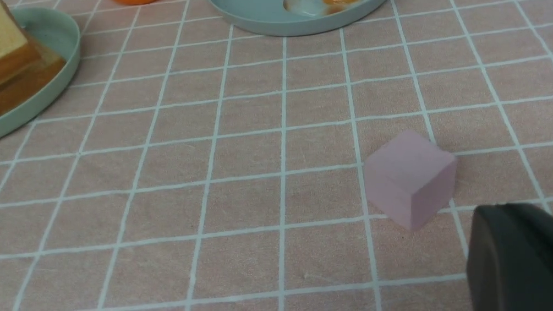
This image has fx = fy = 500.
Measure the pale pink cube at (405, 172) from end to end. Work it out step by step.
Physical size ≈ 4.9 cm
Edges: (377, 150), (445, 205)
Size in the image = sqrt((445 - 377)^2 + (205 - 150)^2) = 87 px
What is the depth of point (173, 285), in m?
0.265
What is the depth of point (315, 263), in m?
0.263
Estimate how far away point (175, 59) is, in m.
0.419
